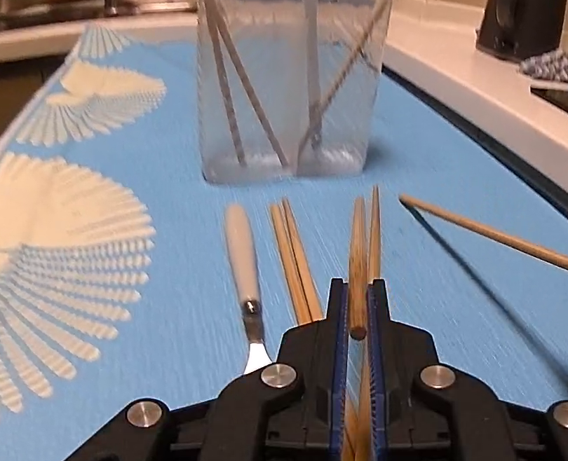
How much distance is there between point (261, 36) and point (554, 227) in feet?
0.911

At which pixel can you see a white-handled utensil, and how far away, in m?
(308, 7), 0.280 m

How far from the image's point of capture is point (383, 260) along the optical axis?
27.2 centimetres

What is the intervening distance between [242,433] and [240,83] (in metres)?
0.280

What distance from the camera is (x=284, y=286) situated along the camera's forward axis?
25.3cm

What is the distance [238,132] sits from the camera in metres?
0.328

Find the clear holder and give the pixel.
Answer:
[287,85]

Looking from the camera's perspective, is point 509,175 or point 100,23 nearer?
point 509,175

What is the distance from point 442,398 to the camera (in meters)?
0.072

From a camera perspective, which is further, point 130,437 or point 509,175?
point 509,175

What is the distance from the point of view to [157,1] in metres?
1.040

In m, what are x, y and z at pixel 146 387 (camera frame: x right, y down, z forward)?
(-0.067, 0.075, 0.191)

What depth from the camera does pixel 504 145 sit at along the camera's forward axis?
1.304 ft

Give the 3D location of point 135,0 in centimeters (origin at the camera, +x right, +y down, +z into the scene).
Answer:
(-43.7, -61.3, 102.5)

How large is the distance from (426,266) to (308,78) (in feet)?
0.542

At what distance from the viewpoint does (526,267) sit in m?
0.267

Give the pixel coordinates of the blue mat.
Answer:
[464, 288]

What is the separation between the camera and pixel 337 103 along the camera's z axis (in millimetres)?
334

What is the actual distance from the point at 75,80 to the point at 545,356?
58.6cm

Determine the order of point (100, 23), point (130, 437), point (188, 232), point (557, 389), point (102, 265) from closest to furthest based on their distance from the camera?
point (130, 437) < point (557, 389) < point (102, 265) < point (188, 232) < point (100, 23)
